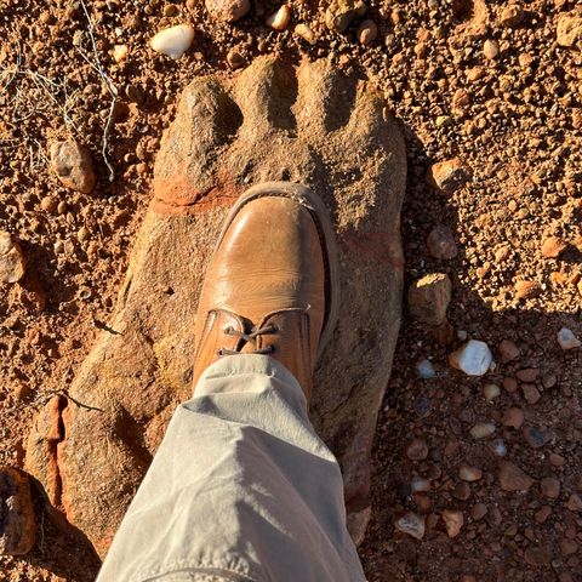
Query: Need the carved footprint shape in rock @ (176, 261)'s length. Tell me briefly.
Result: I make the carved footprint shape in rock @ (176, 261) about 447 millimeters.
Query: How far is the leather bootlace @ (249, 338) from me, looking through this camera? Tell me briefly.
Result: About 803 millimeters.
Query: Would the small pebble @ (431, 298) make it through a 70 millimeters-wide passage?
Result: Yes
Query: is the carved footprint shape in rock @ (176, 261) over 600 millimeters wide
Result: No
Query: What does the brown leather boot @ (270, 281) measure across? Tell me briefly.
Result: Around 109 millimeters, I'd say.
